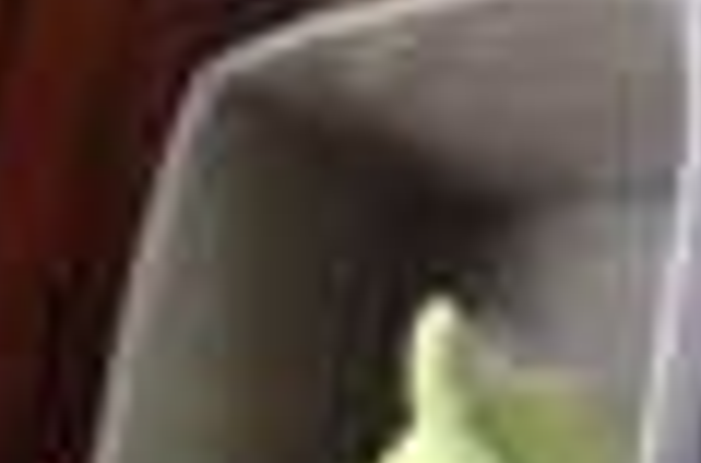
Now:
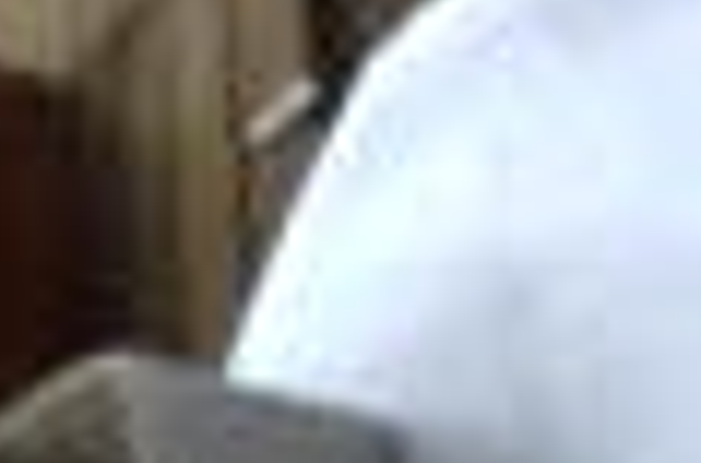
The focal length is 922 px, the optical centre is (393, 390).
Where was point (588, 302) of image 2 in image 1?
out of view
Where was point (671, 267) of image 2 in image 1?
out of view
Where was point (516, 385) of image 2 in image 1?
out of view
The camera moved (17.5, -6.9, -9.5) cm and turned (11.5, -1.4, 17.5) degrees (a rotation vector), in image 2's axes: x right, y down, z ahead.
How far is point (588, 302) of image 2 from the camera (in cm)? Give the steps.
Same point in image 1: out of view, so can't triangulate
Depth ≈ 40.3 cm
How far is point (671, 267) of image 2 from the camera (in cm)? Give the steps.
Same point in image 1: out of view, so can't triangulate
Depth ≈ 38.1 cm
